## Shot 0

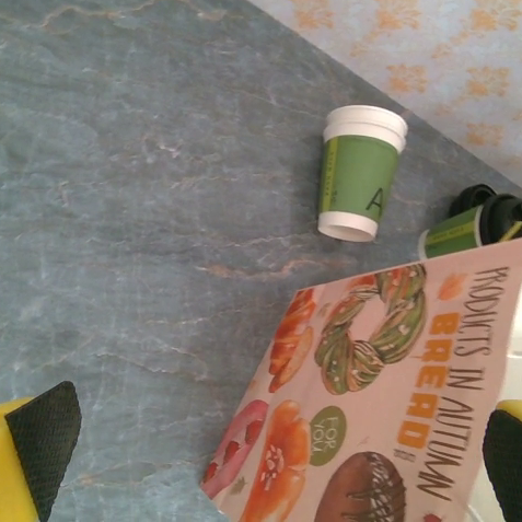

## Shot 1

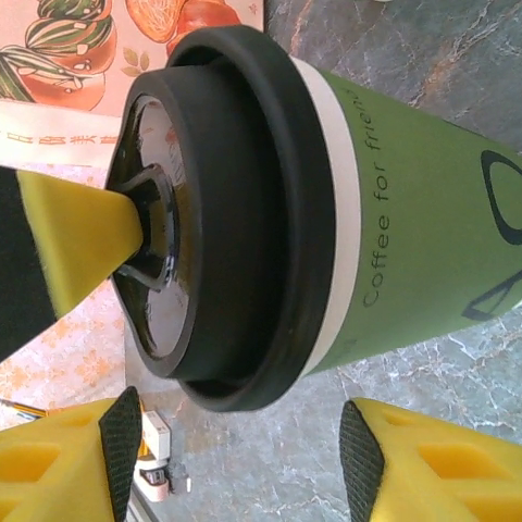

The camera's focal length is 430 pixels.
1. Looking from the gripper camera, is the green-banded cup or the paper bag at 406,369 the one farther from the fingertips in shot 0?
green-banded cup
